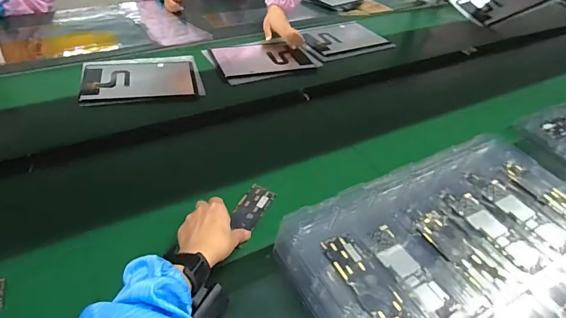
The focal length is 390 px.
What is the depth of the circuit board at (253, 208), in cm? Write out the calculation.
Edge pixels: (264, 188), (237, 229)
Physical size ≈ 8.0 cm
Size in the image = sqrt((264 - 237)^2 + (229 - 188)^2) = 49 px
Depth = focal length * physical size / size in the image = 390 * 8.0 / 49 = 63.7 cm
